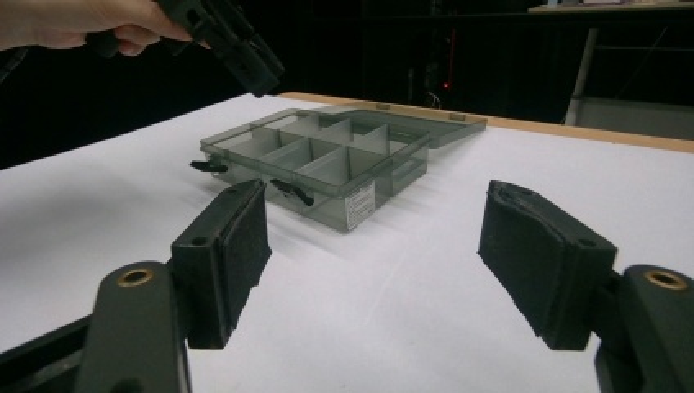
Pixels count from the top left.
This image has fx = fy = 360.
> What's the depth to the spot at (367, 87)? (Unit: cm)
About 157.7 cm.
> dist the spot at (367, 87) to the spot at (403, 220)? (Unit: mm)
Straight line: 1390 mm.
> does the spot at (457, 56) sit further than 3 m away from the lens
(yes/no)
No
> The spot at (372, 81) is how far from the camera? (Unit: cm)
Roughly 158.7 cm from the viewpoint.
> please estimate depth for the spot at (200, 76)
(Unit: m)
Roughly 1.048 m.
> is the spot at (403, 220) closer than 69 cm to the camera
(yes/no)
Yes
